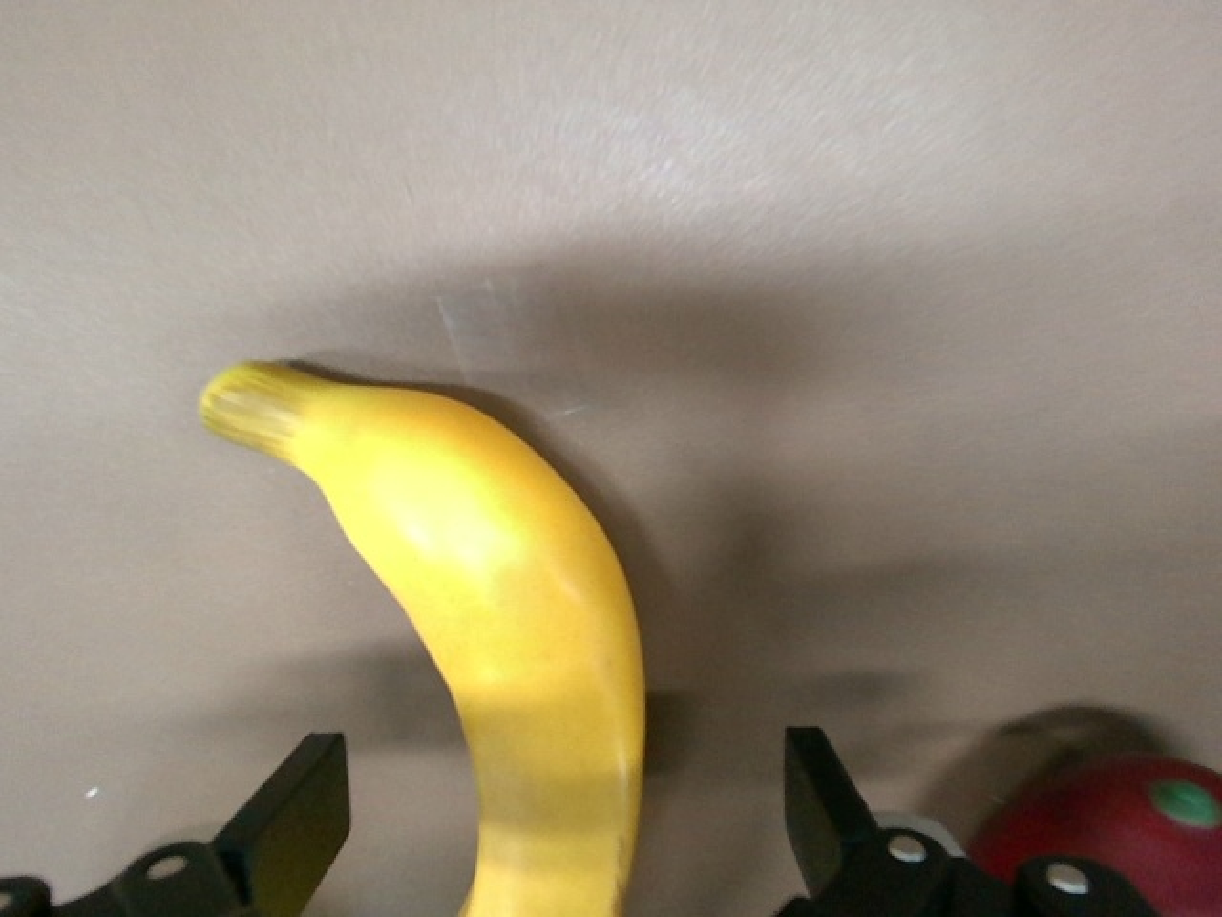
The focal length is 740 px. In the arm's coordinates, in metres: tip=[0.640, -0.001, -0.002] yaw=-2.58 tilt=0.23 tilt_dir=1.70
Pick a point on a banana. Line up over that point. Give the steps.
Banana: pixel (503, 572)
Spot straight below the gripper: (570, 746)
Error right in the picture ≈ -0.006 m
Error up in the picture ≈ 0.052 m
Picture right, in the arm's axes = (cos(yaw), sin(yaw)) = (cos(-2.58), sin(-2.58)) = (-0.846, -0.533)
Picture up, in the arm's axes = (-sin(yaw), cos(yaw)) = (0.533, -0.846)
Move = error right * picture right + error up * picture up = -0.006 * (-0.846, -0.533) + 0.052 * (0.533, -0.846) = (0.033, -0.041) m
Target = tip + move = (0.640, -0.001) + (0.033, -0.041) = (0.673, -0.042) m
Length of the move = sqrt(0.033^2 + (-0.041)^2) = 0.053 m
Lined up already (within 0.02 m)? 0.053 >= 0.02, so no
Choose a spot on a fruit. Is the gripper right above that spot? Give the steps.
Fruit: pixel (1138, 812)
Spot straight below the gripper: (570, 746)
Error right in the picture ≈ 0.108 m
Error up in the picture ≈ 0.006 m (measured in the arm's xy plane; from this camera angle, the point appears below the landing spot)
Picture right, in the arm's axes = (cos(yaw), sin(yaw)) = (cos(-2.58), sin(-2.58)) = (-0.846, -0.533)
Picture up, in the arm's axes = (-sin(yaw), cos(yaw)) = (0.533, -0.846)
Move = error right * picture right + error up * picture up = 0.108 * (-0.846, -0.533) + 0.006 * (0.533, -0.846) = (-0.088, -0.063) m
Target = tip + move = (0.640, -0.001) + (-0.088, -0.063) = (0.552, -0.064) m
Length of the move = sqrt((-0.088)^2 + (-0.063)^2) = 0.108 m
Lined up (within 0.02 m)? 0.108 >= 0.02, so no
